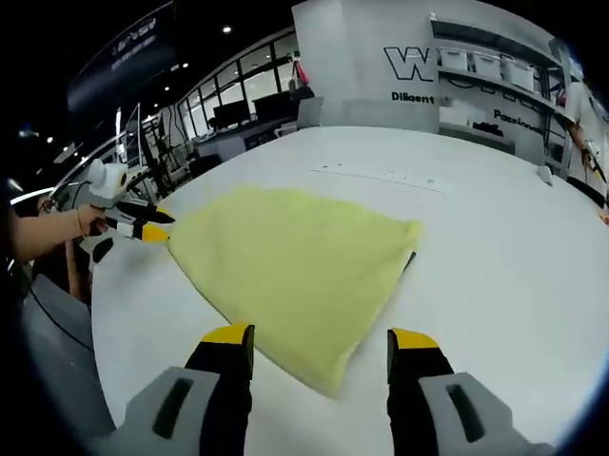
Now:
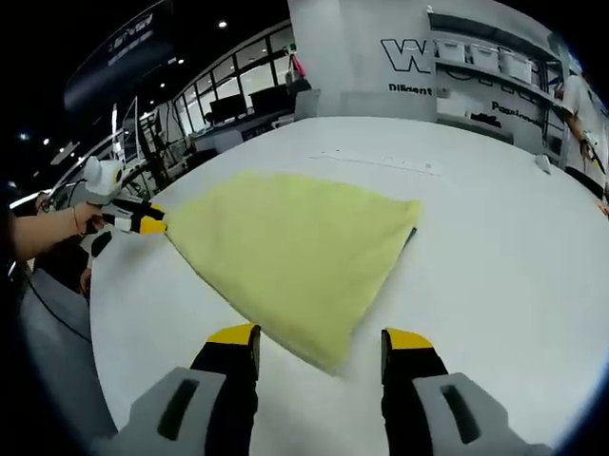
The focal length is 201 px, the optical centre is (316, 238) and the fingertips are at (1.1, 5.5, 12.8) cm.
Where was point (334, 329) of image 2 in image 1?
[334, 355]
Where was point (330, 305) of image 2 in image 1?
[330, 331]
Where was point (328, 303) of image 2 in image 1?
[328, 329]
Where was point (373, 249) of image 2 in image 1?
[373, 270]
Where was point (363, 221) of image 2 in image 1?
[364, 243]
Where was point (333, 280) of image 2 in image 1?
[332, 306]
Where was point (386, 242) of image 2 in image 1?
[386, 267]
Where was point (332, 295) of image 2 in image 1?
[332, 322]
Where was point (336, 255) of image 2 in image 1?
[336, 278]
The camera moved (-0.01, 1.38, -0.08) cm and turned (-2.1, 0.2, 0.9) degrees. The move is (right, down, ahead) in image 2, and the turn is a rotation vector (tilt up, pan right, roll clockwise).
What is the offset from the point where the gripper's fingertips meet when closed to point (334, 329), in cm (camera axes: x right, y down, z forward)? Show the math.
Match in image 1: (334, 355)
Lens distortion: too large to triangulate
Depth ≈ 13.1 cm
Right of the camera ≈ 1.3 cm
Down from the camera ≈ 6.4 cm
Offset = (right, down, depth) - fingertips = (1.3, 6.4, 13.1) - (1.1, 5.5, 12.8) = (0.2, 0.9, 0.3) cm
Would the fingertips close on that exact spot? yes
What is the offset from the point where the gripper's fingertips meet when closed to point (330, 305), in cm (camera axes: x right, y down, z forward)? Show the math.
Match in image 1: (330, 331)
Lens distortion: too large to triangulate
Depth ≈ 14.4 cm
Right of the camera ≈ 1.0 cm
Down from the camera ≈ 5.0 cm
Offset = (right, down, depth) - fingertips = (1.0, 5.0, 14.4) - (1.1, 5.5, 12.8) = (-0.1, -0.5, 1.6) cm
Would the fingertips close on that exact spot? no
